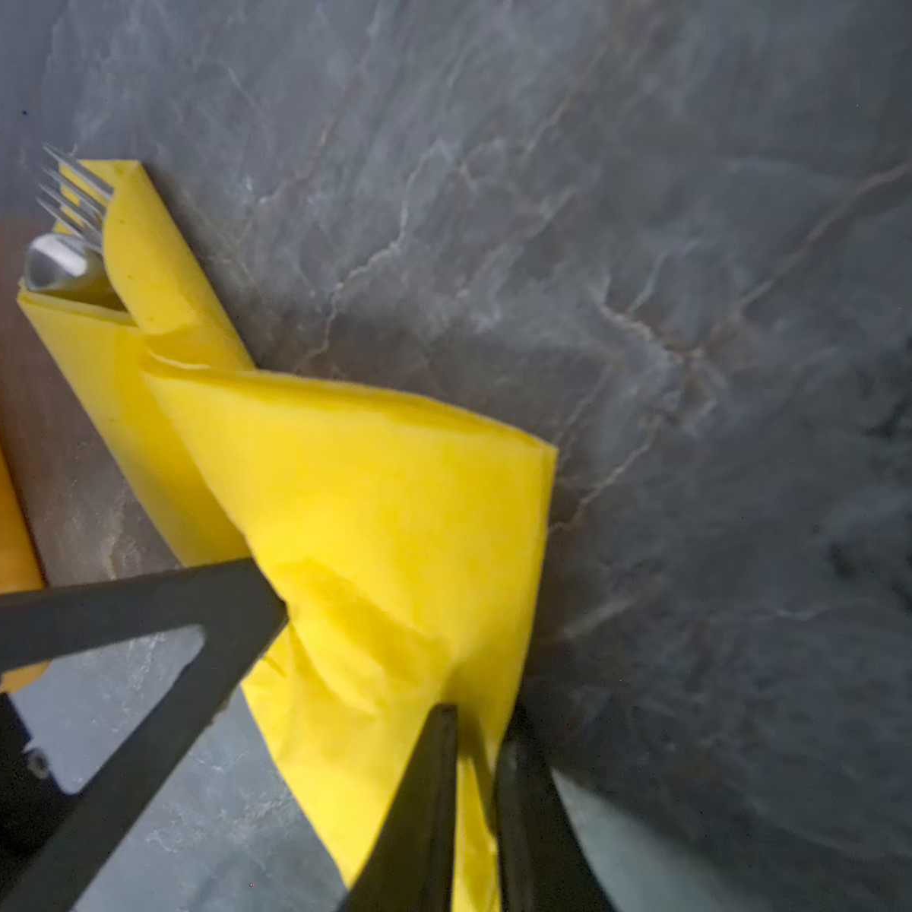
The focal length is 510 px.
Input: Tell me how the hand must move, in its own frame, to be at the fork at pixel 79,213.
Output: 10.0 centimetres to the left, then 7.7 centimetres up, then 8.2 centimetres forward
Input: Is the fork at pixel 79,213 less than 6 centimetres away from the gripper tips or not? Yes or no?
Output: No
